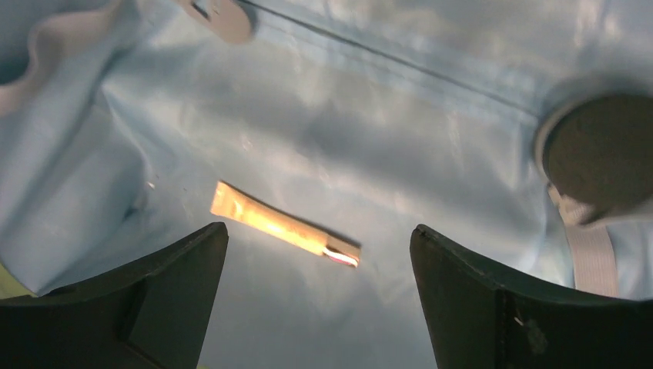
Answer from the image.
Prompt: How far forward is the black disc, measured from the fingertips along where the gripper points? Answer in a sentence.
Response: It's 0.049 m.

Prompt: How far to the left or right of where the gripper is pointing is the black disc? Tell me briefly.
Response: 0.151 m to the right, roughly.

